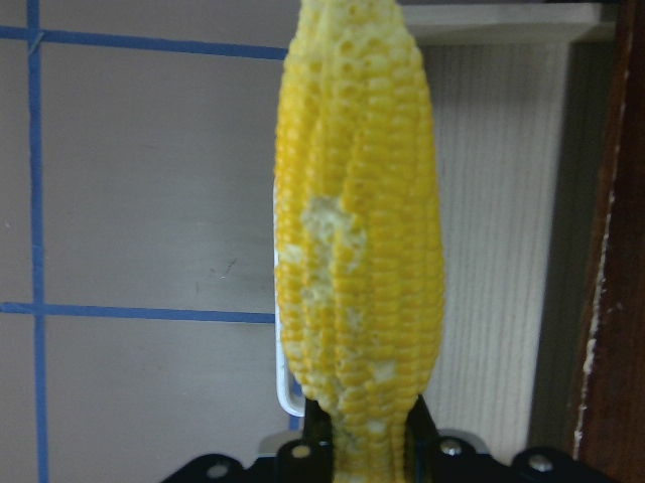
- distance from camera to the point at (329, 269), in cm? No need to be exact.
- It's 12 centimeters away.
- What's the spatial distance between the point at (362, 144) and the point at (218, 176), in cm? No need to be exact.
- I'd say 33 centimeters.
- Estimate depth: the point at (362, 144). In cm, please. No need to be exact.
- Close to 11 centimeters.
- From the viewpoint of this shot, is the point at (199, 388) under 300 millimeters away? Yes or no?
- No.
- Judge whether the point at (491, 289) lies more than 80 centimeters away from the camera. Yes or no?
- No.
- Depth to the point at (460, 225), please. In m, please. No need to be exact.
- Somewhere near 0.32 meters.
